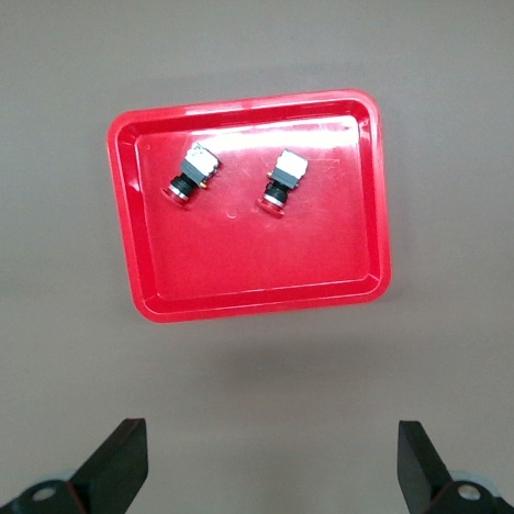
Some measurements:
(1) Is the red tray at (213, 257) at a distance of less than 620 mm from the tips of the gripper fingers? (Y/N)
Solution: Y
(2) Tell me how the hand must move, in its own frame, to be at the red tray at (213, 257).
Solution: 105 mm left, then 41 mm up, then 401 mm forward
